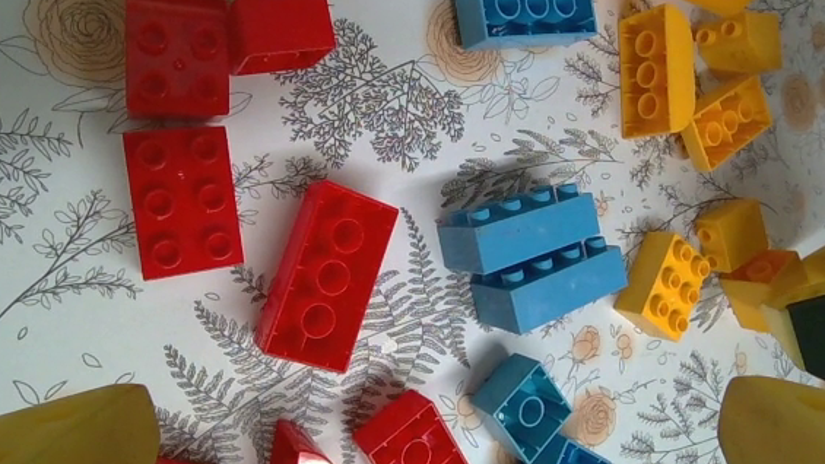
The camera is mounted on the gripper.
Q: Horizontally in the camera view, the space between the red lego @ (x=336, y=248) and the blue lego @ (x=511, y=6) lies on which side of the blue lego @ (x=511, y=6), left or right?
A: Left
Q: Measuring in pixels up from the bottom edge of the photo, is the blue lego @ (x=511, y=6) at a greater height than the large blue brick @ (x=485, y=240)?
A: Yes
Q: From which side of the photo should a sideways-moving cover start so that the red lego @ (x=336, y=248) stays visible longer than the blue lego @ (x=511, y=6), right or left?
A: Right
